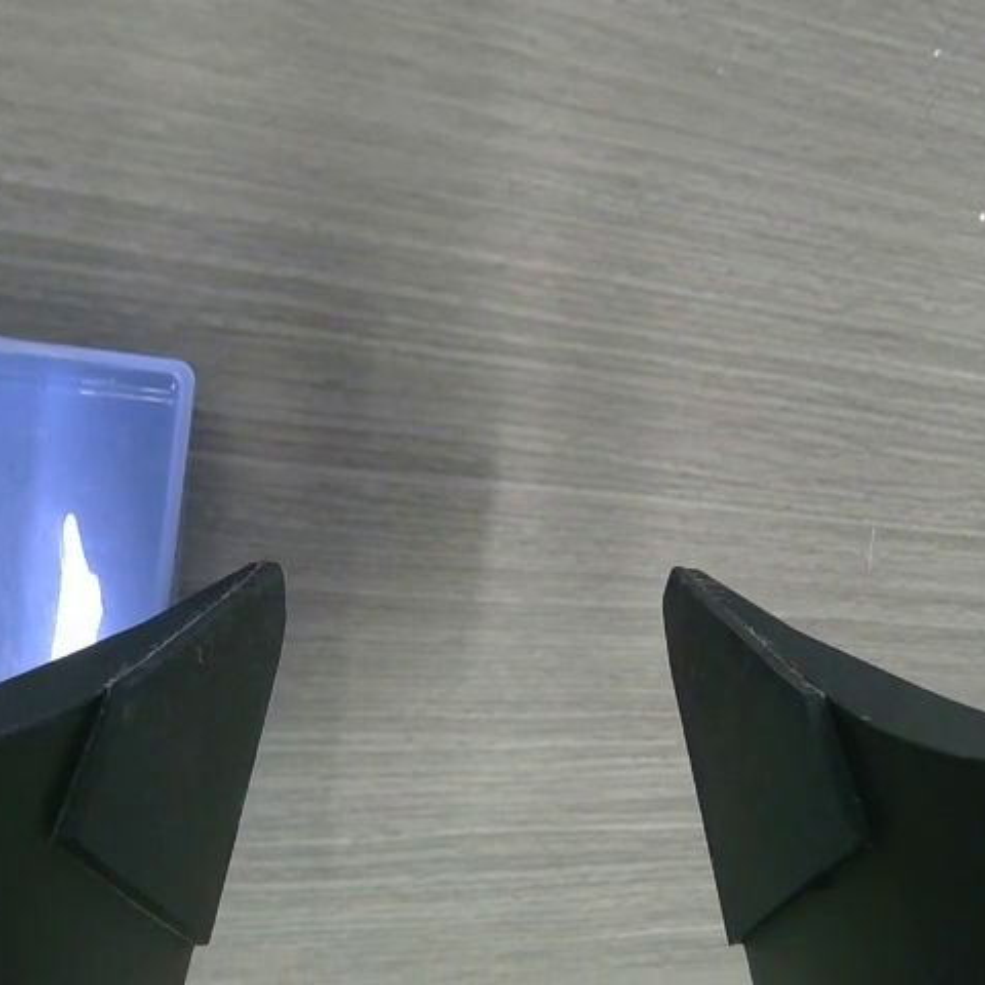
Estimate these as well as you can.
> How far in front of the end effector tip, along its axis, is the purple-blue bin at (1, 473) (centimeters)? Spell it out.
four centimetres
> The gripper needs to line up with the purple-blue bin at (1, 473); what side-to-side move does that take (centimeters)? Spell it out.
left by eleven centimetres
